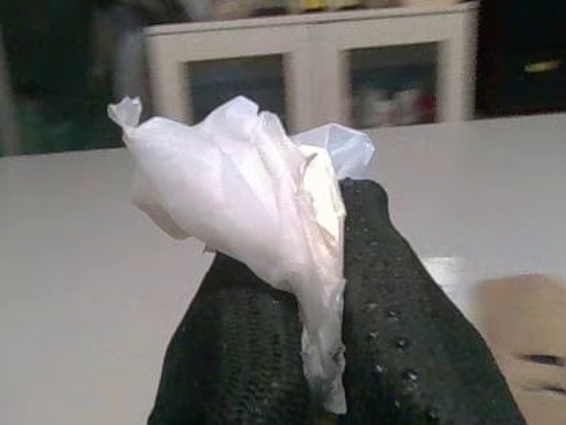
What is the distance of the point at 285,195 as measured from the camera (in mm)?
69

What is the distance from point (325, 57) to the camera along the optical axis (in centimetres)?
113.2

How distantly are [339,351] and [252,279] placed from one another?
0.013 meters

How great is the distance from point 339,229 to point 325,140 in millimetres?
26

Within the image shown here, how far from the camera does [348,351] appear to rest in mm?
63

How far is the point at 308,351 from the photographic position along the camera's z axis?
6.8 cm

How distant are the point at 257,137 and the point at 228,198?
12mm

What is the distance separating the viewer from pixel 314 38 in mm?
1117

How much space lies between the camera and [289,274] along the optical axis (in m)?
0.066

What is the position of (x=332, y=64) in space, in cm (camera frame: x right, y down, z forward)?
(10.4, -31.2, 113.9)

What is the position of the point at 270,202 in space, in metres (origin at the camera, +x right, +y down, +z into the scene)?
(-0.002, -0.001, 0.068)

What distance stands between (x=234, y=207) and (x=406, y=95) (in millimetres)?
1214

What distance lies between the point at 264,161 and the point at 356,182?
0.020 m

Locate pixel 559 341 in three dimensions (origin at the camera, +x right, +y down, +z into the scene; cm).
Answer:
(15.9, 7.4, 32.6)

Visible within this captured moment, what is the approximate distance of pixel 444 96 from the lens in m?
1.199

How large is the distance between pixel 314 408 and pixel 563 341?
1.002 ft

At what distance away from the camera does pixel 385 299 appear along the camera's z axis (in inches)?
2.49

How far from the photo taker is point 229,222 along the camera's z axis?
67 mm
